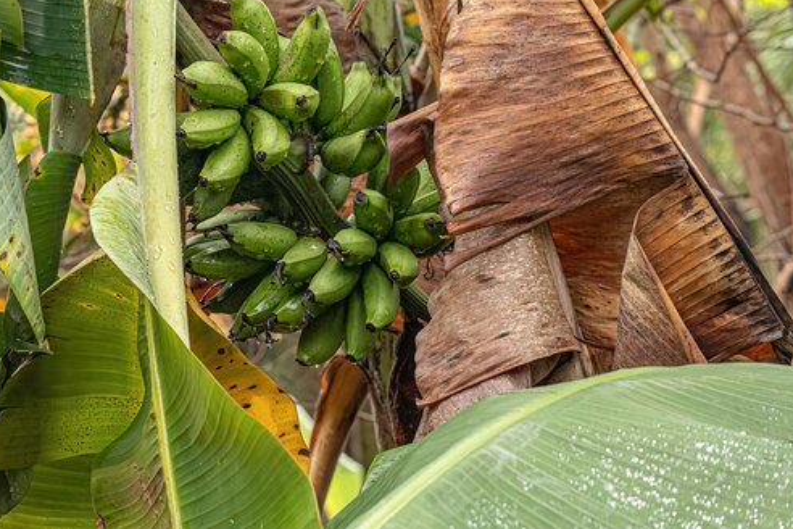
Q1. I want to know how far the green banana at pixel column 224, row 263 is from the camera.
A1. About 6.8 ft.

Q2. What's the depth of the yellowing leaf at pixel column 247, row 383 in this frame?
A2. About 6.3 ft.

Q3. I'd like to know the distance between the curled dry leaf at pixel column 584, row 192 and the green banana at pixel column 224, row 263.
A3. About 1.4 ft.

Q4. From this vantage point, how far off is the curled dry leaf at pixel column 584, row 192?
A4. About 6.5 ft.

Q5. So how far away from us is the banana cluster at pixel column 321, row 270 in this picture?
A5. About 6.7 ft.

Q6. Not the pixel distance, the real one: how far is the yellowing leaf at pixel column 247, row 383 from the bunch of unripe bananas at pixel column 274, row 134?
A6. About 0.9 ft.

